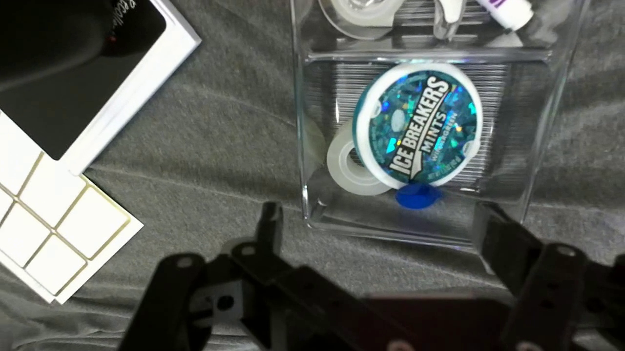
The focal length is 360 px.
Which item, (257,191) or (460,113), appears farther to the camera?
(257,191)

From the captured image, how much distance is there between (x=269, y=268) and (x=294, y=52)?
0.602 feet

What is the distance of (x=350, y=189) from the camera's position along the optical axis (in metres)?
0.271

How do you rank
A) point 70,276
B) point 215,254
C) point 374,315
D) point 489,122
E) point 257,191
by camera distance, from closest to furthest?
point 374,315 < point 489,122 < point 257,191 < point 215,254 < point 70,276

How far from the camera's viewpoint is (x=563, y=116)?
0.228 m

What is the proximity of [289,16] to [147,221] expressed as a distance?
247 mm

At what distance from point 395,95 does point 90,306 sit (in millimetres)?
455

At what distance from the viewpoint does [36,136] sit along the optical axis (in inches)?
12.99

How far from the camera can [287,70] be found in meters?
0.257

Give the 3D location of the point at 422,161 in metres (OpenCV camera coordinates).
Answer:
(0.070, -0.010, 0.227)

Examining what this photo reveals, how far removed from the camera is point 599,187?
0.792ft

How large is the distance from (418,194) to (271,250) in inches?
5.08

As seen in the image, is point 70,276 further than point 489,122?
Yes

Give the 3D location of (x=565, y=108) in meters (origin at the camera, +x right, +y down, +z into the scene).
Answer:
(0.159, -0.043, 0.226)

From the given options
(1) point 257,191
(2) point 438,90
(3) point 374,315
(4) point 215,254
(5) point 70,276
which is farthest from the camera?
(5) point 70,276

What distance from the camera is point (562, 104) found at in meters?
0.225

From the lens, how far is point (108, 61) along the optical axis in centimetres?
27.5

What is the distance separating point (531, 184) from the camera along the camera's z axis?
25.2 cm

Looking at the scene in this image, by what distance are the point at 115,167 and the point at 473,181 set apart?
1.025 feet

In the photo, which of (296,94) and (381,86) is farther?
(296,94)

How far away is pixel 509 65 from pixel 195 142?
9.42 inches

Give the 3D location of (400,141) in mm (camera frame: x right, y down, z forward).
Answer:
(55, -23, 225)

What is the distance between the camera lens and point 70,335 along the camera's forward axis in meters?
0.490
